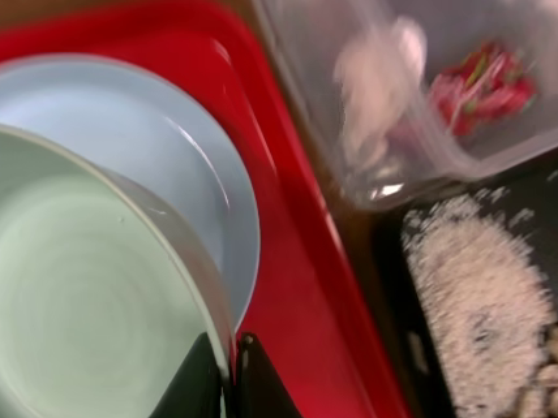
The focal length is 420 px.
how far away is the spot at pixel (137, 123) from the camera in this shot about 0.224 m
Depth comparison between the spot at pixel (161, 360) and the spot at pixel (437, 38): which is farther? the spot at pixel (437, 38)
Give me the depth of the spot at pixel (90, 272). about 0.123 m
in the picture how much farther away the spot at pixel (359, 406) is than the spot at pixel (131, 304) about 0.126 m
